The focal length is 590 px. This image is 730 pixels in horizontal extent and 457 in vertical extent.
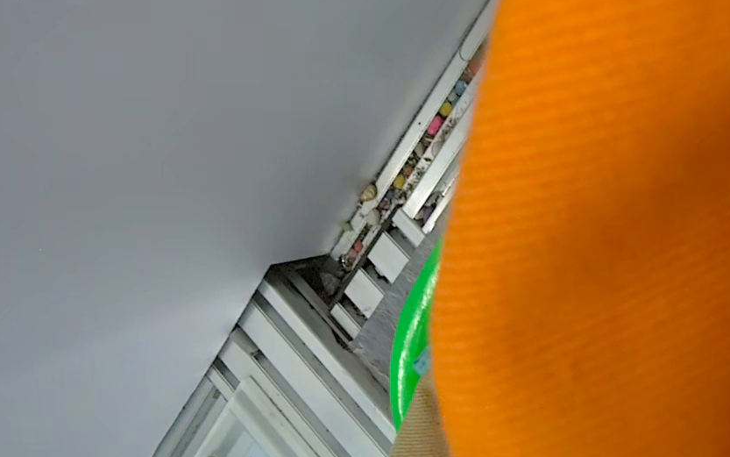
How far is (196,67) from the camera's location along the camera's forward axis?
0.254 metres

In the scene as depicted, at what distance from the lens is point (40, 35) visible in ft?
0.695

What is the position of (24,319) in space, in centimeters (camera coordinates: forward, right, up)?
(30.4, -13.6, -3.8)

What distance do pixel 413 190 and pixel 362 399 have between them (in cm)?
12.5

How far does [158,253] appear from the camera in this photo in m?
0.329

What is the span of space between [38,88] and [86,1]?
0.031 metres

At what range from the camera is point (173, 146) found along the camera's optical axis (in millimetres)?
277

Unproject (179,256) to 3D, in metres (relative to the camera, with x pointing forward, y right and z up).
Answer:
(0.342, -0.087, -0.014)

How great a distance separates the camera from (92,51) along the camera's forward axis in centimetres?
22.5

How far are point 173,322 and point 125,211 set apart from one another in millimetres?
112

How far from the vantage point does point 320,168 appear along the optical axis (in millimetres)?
361

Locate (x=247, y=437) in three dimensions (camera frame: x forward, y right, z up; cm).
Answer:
(43.7, -7.3, -13.4)

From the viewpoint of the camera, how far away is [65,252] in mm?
286

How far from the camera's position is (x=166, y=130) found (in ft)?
0.878

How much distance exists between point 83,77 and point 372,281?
0.196 metres

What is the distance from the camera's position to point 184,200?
1.011 ft
